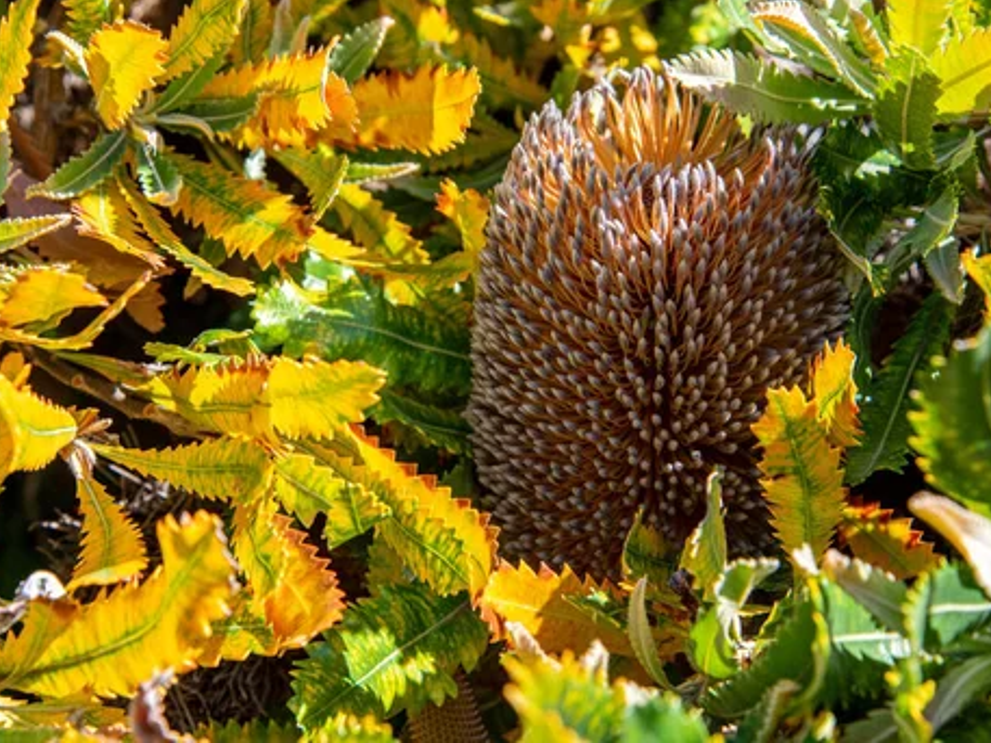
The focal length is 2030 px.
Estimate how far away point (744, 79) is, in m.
0.503
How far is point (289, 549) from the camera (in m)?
0.502
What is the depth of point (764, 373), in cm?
50.0
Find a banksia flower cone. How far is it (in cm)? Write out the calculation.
Position in the image: (638, 319)
Edge pixels: (577, 570), (695, 98)
Size in pixels = sqrt((695 - 577)^2 + (570 - 98)^2) = 487 px
Physical size: about 12.2 cm
Depth = focal length * physical size / size in pixels = 2030 * 12.2 / 487 = 50.9 cm
